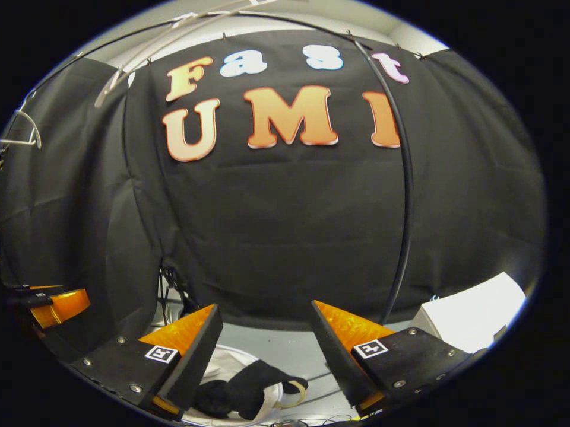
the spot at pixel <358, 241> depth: 796 millimetres
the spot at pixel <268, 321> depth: 1020 millimetres
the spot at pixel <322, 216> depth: 780 millimetres
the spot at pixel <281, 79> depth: 630 millimetres
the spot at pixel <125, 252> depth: 714 millimetres
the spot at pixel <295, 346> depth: 935 millimetres
